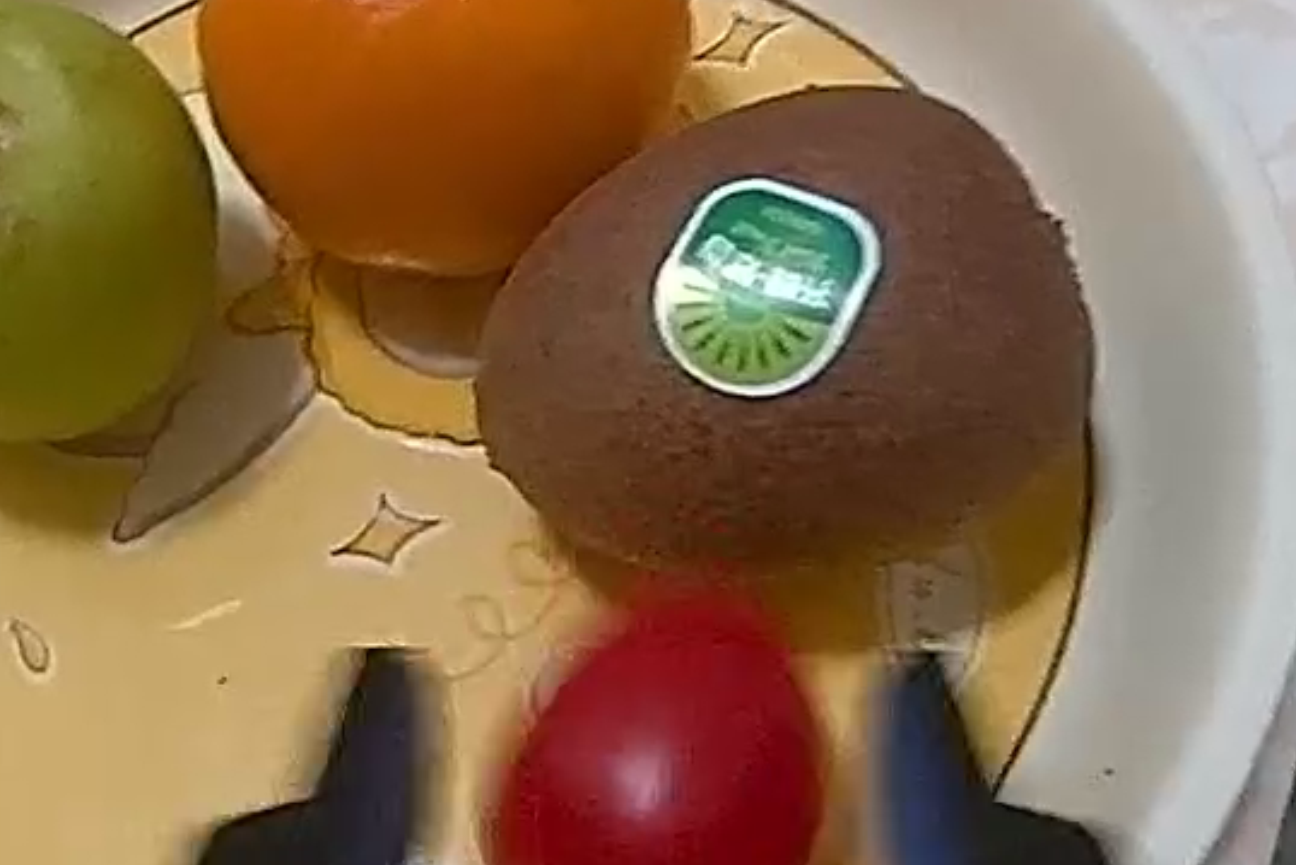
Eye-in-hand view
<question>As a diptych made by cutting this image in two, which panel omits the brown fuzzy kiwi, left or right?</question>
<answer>Left</answer>
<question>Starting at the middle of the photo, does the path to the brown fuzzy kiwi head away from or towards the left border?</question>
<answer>Away from</answer>
